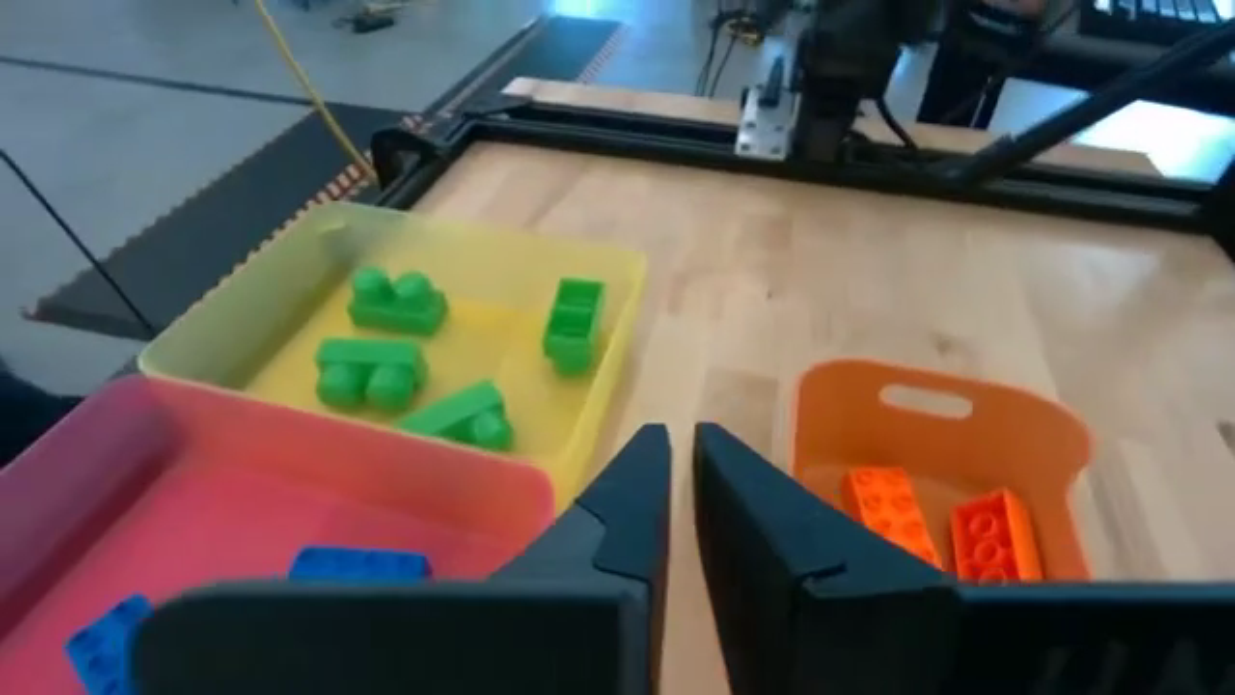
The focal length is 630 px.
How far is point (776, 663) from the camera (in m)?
0.065
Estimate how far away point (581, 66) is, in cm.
314.3
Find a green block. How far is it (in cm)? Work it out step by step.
Pixel: (400, 305)
Endpoints: (354, 294), (447, 308)
Size in pixels = √((447 − 354)² + (308 − 294)²) = 94 px
Physical size ≈ 6.4 cm
Depth = focal length × physical size / size in pixels = 630 × 6.4 / 94 = 42.9 cm
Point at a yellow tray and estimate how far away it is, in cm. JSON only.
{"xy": [238, 346], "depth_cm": 40.1}
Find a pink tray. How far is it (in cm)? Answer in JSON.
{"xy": [168, 495], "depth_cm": 35.2}
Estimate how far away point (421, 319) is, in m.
0.433
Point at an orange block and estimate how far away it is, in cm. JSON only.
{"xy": [992, 531], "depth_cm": 30.9}
